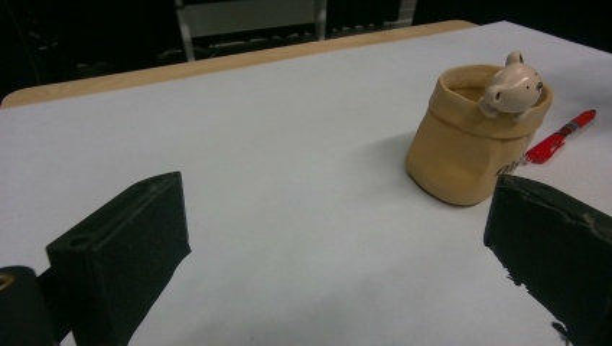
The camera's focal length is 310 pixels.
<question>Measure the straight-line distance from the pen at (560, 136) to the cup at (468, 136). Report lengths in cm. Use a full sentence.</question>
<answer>The pen at (560, 136) and the cup at (468, 136) sit about 16.2 centimeters from each other.</answer>
